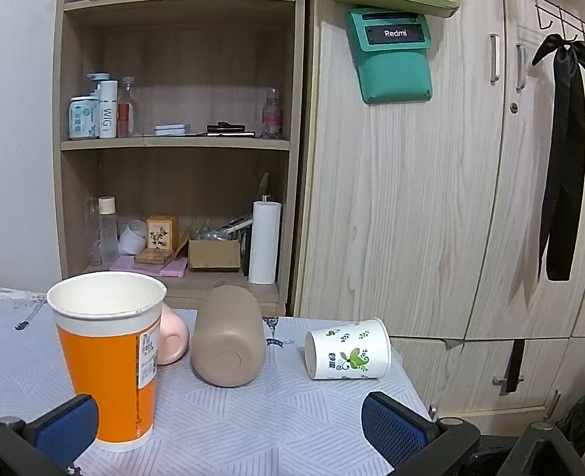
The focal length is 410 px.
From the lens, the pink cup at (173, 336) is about 41 centimeters away.
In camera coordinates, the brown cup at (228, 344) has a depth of 38 centimeters.
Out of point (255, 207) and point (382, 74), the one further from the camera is point (255, 207).
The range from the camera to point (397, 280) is 79 centimeters.
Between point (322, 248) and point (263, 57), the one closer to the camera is point (322, 248).
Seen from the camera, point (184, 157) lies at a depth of 102 centimeters.
